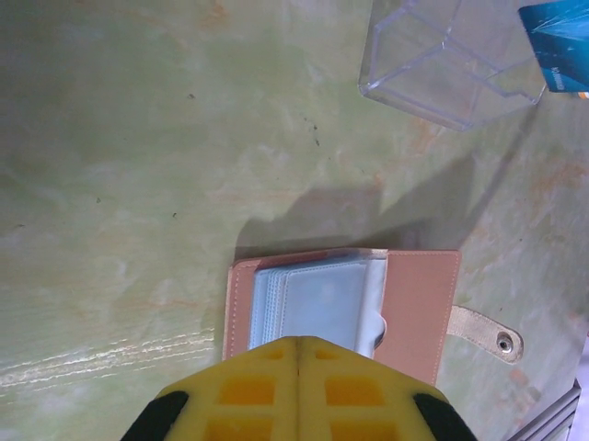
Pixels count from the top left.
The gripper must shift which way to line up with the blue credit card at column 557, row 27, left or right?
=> right
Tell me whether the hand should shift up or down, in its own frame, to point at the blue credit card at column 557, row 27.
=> up
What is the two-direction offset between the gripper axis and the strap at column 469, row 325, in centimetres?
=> 11.0 right and 10.0 down
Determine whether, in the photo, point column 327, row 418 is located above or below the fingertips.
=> below
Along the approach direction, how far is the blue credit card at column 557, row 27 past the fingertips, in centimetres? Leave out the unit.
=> 10.2
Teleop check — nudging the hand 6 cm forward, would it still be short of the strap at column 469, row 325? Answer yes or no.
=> yes
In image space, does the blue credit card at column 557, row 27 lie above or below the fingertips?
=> above
